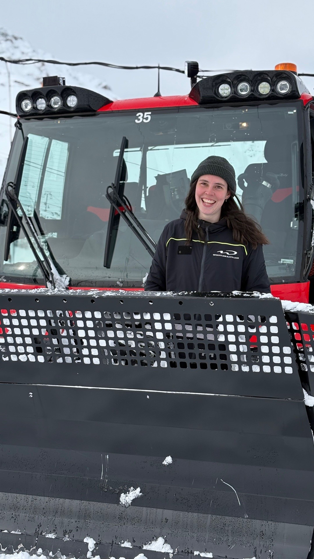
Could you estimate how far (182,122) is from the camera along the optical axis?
388cm

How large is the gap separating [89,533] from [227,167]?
179cm

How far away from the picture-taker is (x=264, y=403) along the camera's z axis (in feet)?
7.23

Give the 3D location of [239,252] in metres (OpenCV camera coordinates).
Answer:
(0.39, -0.13, 2.64)

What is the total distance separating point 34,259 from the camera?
152 inches

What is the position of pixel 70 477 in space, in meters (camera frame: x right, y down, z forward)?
(-0.40, 0.90, 2.52)

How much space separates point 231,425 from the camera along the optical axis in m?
2.27

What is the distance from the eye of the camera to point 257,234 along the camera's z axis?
2.69m

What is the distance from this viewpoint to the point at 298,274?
11.4ft

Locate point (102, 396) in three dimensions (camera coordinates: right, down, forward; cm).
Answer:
(-24, 51, 242)

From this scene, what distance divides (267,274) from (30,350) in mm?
1550

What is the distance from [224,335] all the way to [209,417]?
1.23ft

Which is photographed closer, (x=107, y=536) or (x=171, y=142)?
(x=107, y=536)

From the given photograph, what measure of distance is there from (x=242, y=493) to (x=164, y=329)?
757 millimetres

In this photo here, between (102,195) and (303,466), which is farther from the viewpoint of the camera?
(102,195)

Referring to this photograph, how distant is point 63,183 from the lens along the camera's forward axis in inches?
161

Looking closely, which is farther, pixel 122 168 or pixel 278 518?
pixel 122 168

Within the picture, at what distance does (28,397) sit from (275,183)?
2.11 m

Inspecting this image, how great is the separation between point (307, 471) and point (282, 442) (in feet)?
0.49

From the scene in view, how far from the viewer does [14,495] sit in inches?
102

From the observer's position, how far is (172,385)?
230 cm
